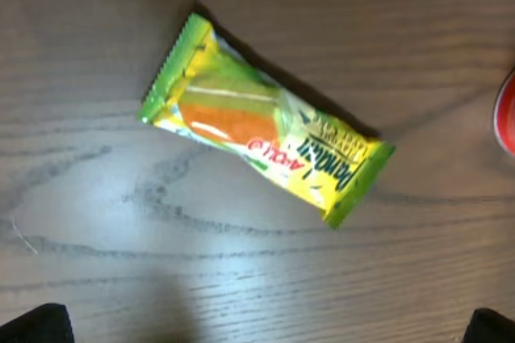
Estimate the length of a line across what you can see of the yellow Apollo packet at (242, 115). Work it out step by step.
True span ~ 12.7 cm
Endpoints: (164, 63), (362, 195)
Apparent span = sqrt((362 - 164)**2 + (195 - 63)**2) = 238 px
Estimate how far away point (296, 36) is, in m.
0.221
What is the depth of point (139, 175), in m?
0.233
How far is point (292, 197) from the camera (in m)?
0.254
